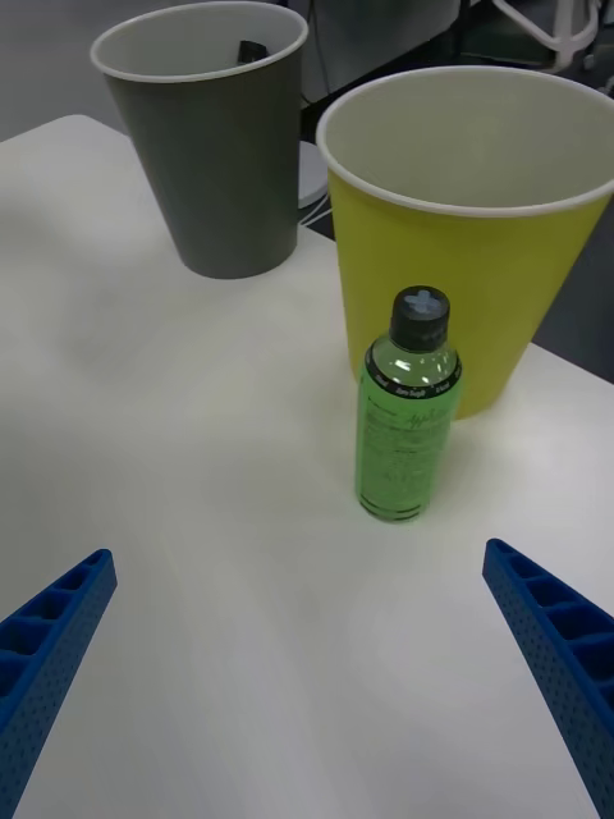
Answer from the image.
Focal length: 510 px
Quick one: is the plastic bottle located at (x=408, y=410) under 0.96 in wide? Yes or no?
No
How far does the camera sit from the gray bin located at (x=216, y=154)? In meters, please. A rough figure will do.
0.48 m
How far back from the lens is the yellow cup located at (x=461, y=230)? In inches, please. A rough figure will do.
11 in
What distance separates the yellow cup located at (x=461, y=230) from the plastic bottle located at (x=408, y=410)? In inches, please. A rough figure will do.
4 in
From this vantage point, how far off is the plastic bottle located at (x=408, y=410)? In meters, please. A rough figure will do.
0.29 m
